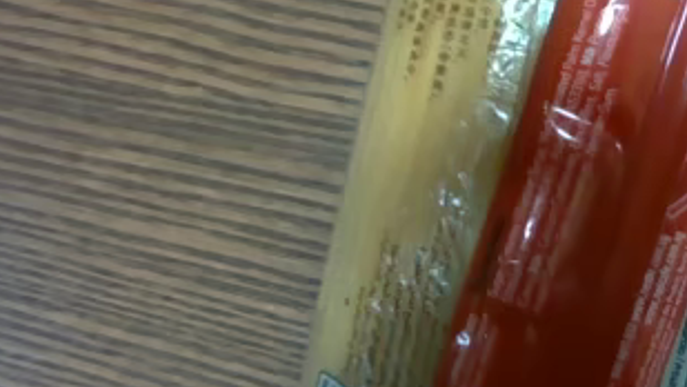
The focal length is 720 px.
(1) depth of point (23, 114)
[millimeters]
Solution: 170 mm.
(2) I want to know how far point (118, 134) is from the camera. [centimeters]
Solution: 16.1 cm.
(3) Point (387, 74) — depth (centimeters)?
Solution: 10.9 cm.
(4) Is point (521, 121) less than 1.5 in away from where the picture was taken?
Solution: No.
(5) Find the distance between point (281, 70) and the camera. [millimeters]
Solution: 147 mm.
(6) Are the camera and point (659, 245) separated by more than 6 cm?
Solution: Yes.
